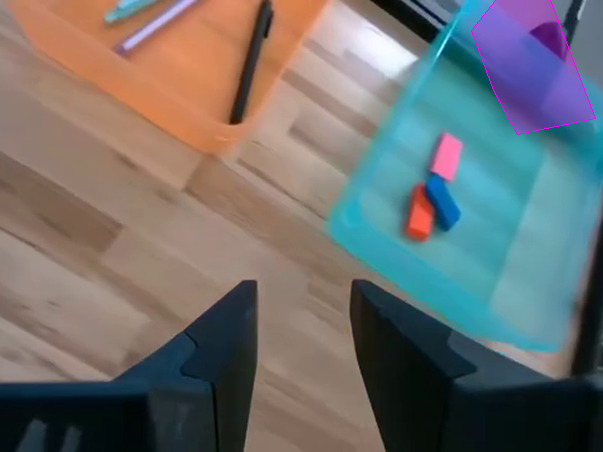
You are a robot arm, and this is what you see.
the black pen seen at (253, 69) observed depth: 33.8 cm.
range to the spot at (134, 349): 26.0 cm.
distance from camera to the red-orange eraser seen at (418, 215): 35.9 cm.
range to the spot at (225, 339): 7.1 cm.
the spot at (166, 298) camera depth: 27.5 cm.
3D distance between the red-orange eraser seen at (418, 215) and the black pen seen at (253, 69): 18.7 cm.
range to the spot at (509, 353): 36.9 cm.
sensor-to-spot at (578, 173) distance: 42.2 cm.
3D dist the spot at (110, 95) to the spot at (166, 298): 15.7 cm.
